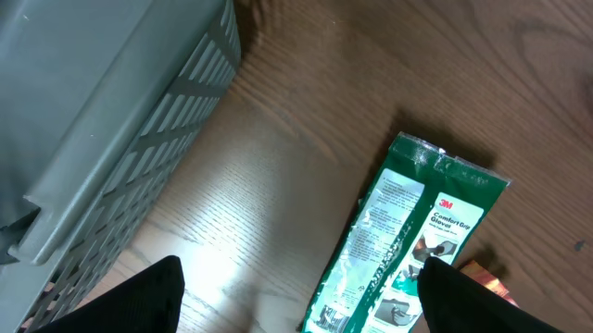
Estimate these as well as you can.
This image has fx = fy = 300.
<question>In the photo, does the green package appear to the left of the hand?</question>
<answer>No.</answer>
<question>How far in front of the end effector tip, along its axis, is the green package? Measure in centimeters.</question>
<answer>22.3 centimetres.</answer>
